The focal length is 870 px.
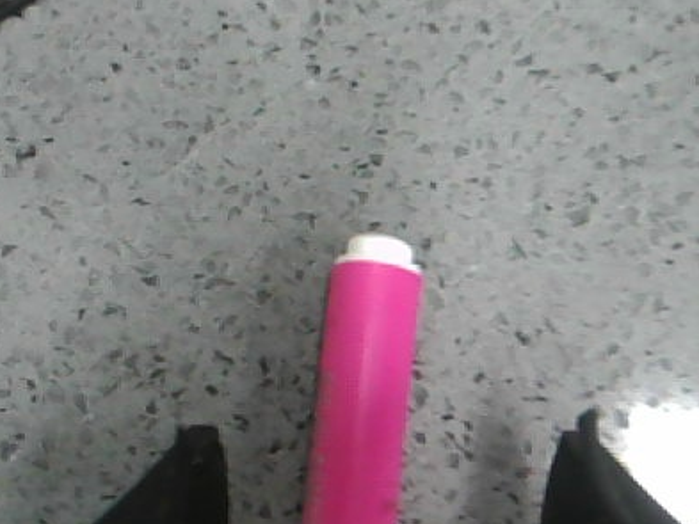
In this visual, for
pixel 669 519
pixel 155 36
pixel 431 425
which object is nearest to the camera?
pixel 669 519

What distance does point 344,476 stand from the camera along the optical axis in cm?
13.8

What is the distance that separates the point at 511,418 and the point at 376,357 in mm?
28

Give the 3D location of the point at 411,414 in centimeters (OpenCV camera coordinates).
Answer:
(1.1, 2.7, 15.4)

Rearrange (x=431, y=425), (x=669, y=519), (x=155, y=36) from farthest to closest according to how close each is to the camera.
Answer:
(x=155, y=36) > (x=431, y=425) > (x=669, y=519)

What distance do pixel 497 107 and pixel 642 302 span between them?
0.045m

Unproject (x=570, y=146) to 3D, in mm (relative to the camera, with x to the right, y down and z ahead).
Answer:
(41, -22, 162)

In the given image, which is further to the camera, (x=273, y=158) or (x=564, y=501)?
(x=273, y=158)

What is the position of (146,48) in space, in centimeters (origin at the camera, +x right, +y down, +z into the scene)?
(-4.1, -4.3, 17.8)

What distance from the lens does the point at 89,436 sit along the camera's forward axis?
161 millimetres

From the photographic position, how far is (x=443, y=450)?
0.152 m

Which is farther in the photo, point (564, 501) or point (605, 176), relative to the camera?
point (605, 176)

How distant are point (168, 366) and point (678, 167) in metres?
0.100

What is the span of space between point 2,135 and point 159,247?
0.041 meters

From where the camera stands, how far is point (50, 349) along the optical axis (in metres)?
0.166

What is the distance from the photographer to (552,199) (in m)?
0.160

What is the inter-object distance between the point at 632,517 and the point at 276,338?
84 mm

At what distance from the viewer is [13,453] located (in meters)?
0.162

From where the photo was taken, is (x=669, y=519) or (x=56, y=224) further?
(x=56, y=224)

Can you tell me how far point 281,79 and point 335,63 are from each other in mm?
11

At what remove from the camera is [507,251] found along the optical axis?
159mm

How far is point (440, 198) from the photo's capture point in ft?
0.534

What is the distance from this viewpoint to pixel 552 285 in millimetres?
156
